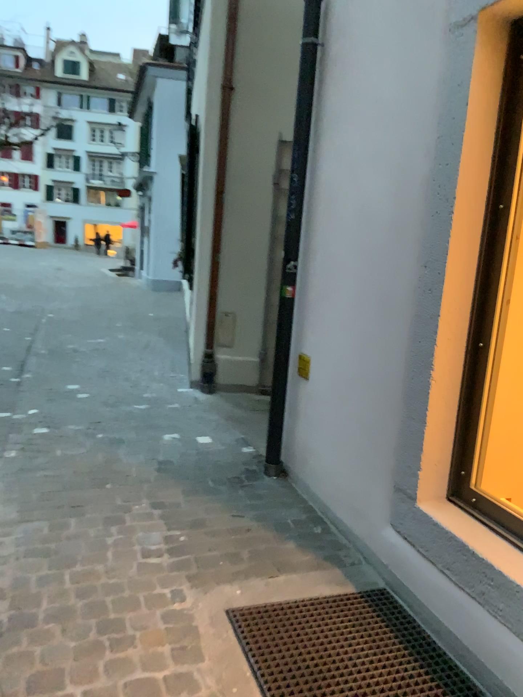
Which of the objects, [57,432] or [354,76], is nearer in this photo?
[354,76]

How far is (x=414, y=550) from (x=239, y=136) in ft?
12.0

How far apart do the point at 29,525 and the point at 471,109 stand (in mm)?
2442

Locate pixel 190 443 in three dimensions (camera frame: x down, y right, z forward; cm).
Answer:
(66, -45, 369)

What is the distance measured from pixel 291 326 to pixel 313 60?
4.56 feet

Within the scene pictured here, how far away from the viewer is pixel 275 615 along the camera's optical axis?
203cm

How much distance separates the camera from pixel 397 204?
232 centimetres

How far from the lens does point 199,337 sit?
4.93m

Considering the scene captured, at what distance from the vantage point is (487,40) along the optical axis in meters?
1.93

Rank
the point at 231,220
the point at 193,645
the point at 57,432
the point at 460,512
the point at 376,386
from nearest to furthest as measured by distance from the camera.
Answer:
the point at 193,645
the point at 460,512
the point at 376,386
the point at 57,432
the point at 231,220

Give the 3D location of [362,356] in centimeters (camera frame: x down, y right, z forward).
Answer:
(7, 45, 255)

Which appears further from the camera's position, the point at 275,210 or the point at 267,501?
the point at 275,210

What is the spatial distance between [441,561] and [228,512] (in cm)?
113

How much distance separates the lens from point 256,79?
4.68 m

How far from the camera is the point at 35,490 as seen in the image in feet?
9.55

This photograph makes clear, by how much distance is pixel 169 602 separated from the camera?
2.07m

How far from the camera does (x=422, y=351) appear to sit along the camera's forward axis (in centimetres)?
212

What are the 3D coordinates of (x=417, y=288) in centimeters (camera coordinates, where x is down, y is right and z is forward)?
(-20, 59, 217)

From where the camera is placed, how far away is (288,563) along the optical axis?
239 cm

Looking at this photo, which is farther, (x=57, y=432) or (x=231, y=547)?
(x=57, y=432)

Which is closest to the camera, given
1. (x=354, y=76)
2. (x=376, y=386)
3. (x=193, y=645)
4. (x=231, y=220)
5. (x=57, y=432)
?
(x=193, y=645)

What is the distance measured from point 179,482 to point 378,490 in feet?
3.88

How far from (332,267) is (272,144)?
2.28 m
